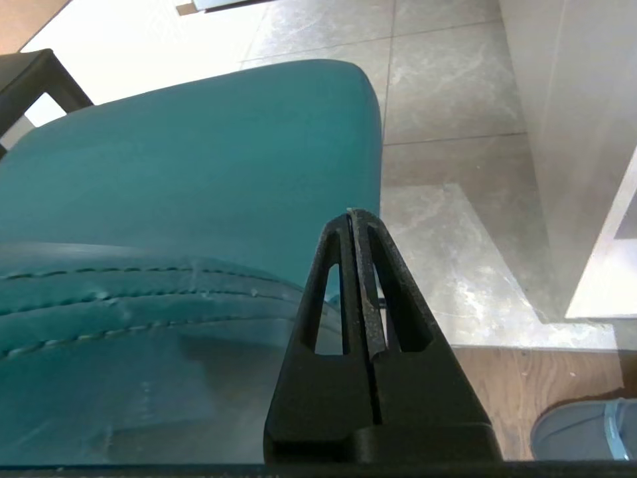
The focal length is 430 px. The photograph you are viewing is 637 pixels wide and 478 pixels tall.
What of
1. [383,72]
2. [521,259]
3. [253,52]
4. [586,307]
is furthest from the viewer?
[253,52]

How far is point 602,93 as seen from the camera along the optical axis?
1.734 feet

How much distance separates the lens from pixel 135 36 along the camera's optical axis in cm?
231.2

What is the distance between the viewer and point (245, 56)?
6.053 ft

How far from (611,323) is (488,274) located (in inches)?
9.27

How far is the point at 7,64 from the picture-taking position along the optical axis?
0.75 m

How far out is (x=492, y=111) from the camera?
1.24 metres

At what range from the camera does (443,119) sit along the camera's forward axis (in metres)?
1.27

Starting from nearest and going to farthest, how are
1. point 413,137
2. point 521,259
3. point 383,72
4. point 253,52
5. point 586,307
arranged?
1. point 586,307
2. point 521,259
3. point 413,137
4. point 383,72
5. point 253,52

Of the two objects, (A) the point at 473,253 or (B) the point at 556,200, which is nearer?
(B) the point at 556,200

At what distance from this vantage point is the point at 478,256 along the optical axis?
956mm

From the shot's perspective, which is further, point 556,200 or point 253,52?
point 253,52

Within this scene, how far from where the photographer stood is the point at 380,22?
173.3 centimetres

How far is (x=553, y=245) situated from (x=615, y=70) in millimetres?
397

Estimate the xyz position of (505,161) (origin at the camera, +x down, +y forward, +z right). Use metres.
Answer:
(-0.198, 1.109, 0.484)

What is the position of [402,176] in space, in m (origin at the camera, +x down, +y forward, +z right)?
(-0.167, 1.172, 0.229)

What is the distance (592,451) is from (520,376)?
18.2cm

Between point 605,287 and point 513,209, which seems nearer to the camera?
point 605,287

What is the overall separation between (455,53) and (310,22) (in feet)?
2.38

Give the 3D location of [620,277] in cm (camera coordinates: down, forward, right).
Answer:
(6.6, 72.4, 51.2)

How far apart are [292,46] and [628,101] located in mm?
1548

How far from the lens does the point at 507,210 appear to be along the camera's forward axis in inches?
39.85

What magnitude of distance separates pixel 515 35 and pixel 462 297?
2.569ft
